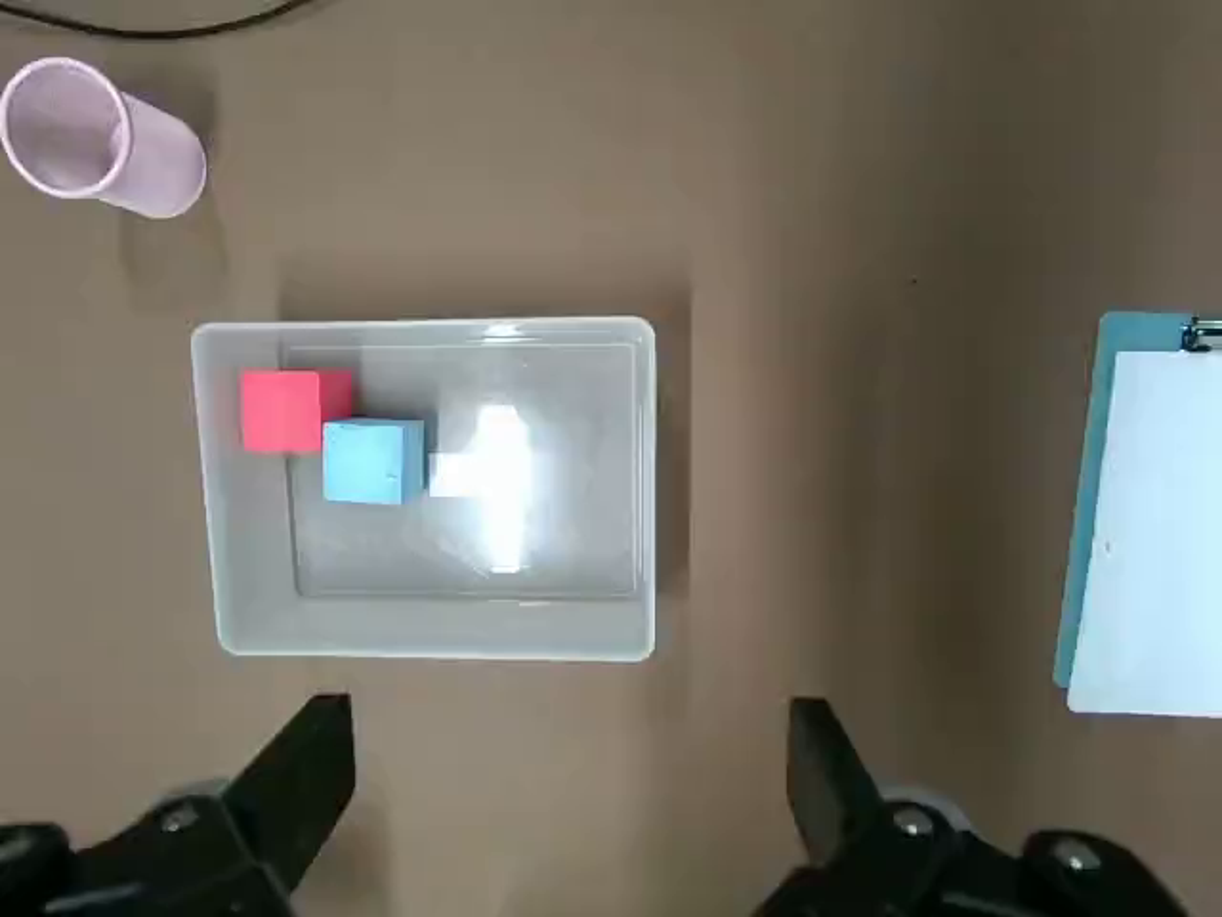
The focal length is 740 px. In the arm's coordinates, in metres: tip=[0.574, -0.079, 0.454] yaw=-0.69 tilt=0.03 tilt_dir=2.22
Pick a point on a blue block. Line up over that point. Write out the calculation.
Blue block: pixel (371, 457)
Going straight down, the gripper lands at: (630, 464)
Error right in the picture ≈ -0.193 m
Error up in the picture ≈ 0.012 m
Picture right, in the arm's axes = (cos(yaw), sin(yaw)) = (cos(-0.69), sin(-0.69)) = (0.771, -0.637)
Picture up, in the arm's axes = (-sin(yaw), cos(yaw)) = (0.637, 0.771)
Move = error right * picture right + error up * picture up = -0.193 * (0.771, -0.637) + 0.012 * (0.637, 0.771) = (-0.141, 0.132) m
New position = tip + move = (0.574, -0.079) + (-0.141, 0.132) = (0.433, 0.053) m
Distance to move = sqrt((-0.141)^2 + 0.132^2) = 0.193 m
Lined up already (within 0.02 m)? 0.193 >= 0.02, so no
